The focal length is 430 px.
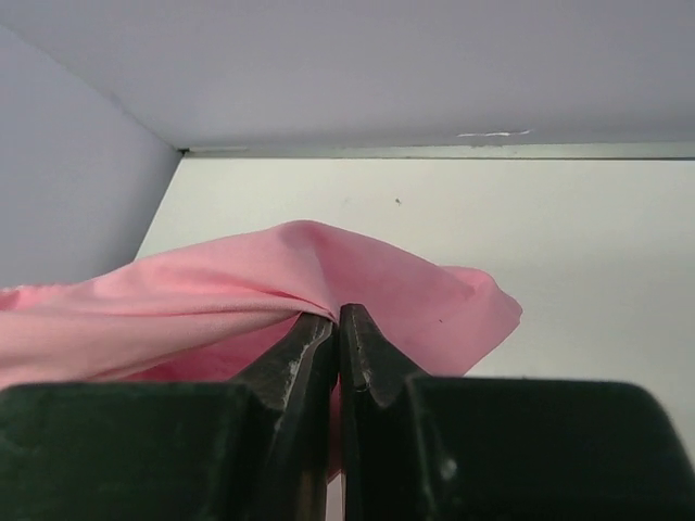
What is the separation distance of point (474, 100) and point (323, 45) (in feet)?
0.639

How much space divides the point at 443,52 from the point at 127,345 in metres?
0.454

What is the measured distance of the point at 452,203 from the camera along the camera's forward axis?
55.9 cm

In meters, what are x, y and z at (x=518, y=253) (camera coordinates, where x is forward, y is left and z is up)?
(0.495, -0.202, 0.004)

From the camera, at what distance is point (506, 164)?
1.794 feet

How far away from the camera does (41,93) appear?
707 mm

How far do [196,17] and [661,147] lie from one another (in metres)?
0.573

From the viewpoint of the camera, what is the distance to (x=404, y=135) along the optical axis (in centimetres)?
62.4

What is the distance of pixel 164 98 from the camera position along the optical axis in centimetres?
73.0

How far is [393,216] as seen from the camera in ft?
1.945

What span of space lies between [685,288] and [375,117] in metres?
0.419

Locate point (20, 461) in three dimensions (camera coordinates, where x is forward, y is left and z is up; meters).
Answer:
(0.030, 0.023, -0.014)

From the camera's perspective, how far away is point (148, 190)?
0.893 m

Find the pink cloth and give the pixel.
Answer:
(358, 270)

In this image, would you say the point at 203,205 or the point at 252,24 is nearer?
the point at 252,24

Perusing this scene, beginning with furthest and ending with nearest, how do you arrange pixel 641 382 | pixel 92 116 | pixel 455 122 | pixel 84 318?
pixel 92 116 > pixel 455 122 > pixel 641 382 > pixel 84 318

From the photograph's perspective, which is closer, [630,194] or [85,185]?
[630,194]

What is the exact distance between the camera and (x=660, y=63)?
0.401 meters
